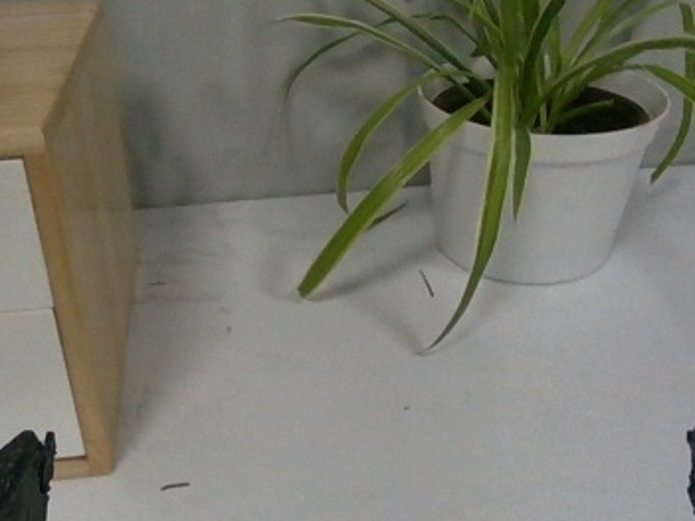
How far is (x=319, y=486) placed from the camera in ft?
1.45

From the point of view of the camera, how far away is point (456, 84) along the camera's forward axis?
61.1 centimetres

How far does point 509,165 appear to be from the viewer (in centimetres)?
51.1

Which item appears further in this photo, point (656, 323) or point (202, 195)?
point (202, 195)

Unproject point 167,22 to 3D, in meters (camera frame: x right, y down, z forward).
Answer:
(-0.145, -0.191, 0.623)

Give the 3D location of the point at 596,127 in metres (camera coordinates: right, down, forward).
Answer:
(0.188, -0.101, 0.619)

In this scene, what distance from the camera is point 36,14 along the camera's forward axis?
504mm

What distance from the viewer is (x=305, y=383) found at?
1.698 ft

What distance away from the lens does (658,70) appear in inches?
19.06

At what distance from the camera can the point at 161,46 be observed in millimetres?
632

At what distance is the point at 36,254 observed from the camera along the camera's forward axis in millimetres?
355

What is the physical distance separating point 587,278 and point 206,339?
11.81 inches

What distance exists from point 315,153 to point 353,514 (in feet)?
1.23

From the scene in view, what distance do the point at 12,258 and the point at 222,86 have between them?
0.35 m

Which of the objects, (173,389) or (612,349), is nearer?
(173,389)

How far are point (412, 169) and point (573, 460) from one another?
20.9cm

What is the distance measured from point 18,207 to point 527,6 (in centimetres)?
38.1

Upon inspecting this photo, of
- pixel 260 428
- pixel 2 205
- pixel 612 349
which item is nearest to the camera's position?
pixel 2 205

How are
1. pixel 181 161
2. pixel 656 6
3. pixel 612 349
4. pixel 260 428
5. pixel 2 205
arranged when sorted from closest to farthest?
pixel 2 205
pixel 260 428
pixel 612 349
pixel 656 6
pixel 181 161

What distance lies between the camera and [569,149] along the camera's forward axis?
54.8 cm

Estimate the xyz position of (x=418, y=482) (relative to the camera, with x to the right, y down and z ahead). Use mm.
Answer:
(39, 124, 447)

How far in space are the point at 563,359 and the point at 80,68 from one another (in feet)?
1.19
